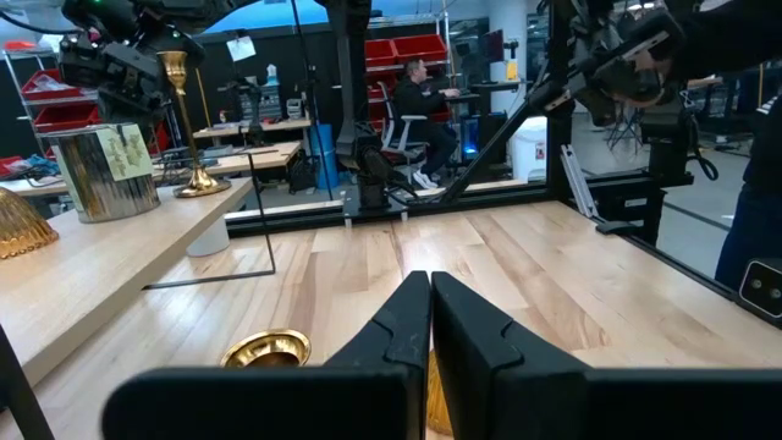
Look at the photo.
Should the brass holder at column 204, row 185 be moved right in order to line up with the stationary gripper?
yes
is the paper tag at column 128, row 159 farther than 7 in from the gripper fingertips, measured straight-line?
yes
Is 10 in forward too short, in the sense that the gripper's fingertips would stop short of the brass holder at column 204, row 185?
yes
